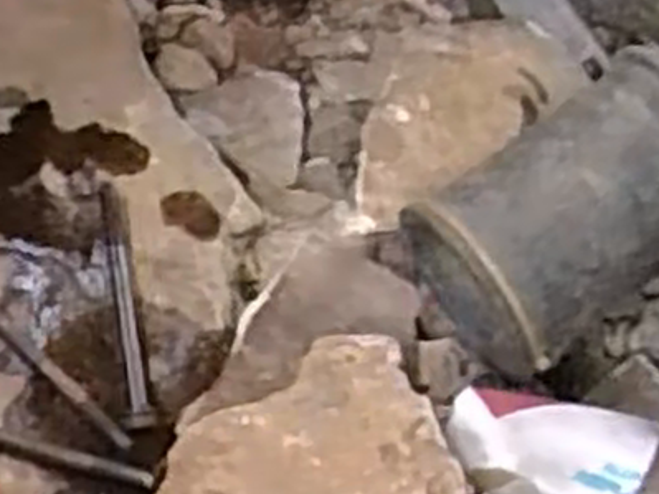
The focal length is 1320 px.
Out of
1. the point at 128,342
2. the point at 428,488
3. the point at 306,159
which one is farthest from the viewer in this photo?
the point at 306,159

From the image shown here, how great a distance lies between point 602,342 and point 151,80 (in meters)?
0.21

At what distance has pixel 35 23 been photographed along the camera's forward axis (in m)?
0.56

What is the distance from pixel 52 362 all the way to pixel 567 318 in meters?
0.19

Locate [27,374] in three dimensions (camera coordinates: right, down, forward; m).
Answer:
(-0.116, 0.049, 0.497)

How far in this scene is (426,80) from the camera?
55.9 cm

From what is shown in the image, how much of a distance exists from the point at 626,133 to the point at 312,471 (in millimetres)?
164

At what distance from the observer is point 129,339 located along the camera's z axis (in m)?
0.50

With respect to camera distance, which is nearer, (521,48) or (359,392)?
(359,392)

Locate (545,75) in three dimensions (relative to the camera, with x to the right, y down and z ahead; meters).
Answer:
(0.092, -0.073, 0.566)

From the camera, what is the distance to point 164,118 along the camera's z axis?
21.53 inches

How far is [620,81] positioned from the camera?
19.29 inches

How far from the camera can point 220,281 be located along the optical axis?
0.52 metres

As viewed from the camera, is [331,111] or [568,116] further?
[331,111]

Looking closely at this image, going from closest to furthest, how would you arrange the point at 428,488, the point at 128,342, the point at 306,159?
the point at 428,488
the point at 128,342
the point at 306,159

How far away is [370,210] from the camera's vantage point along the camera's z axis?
540 mm

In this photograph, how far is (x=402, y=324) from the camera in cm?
51.9

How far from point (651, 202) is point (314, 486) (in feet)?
0.51

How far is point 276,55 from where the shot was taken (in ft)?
1.92

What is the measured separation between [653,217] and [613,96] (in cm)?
4.7

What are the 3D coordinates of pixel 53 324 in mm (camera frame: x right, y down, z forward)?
(-108, 30, 509)

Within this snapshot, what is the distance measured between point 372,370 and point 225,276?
77 millimetres

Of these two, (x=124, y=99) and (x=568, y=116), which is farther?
(x=124, y=99)
